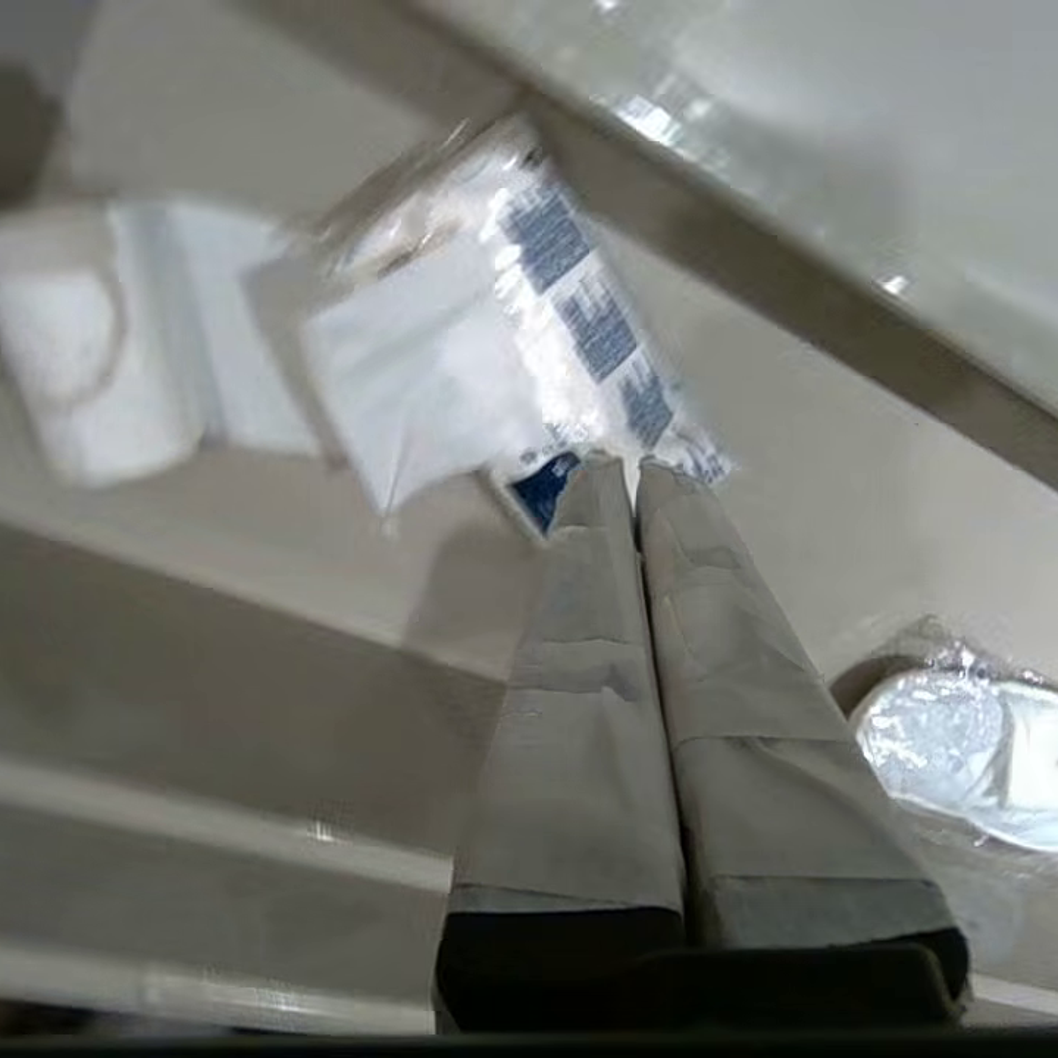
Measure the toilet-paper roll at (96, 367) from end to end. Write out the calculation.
Real size ≈ 11.1 cm
Opposite edges: (40, 207), (135, 476)
Size in the image = sqrt((135 - 40)^2 + (476 - 207)^2) = 285 px
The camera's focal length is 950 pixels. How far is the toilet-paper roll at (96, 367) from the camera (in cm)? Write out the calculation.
Depth = focal length * real size / size in the image = 950 * 11.1 / 285 = 37.0 cm
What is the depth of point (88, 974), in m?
0.266
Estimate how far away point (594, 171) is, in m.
0.408
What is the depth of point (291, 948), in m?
0.308
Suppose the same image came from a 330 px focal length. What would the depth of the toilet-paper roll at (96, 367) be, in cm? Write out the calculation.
Depth = focal length * real size / size in the image = 330 * 11.1 / 285 = 12.9 cm
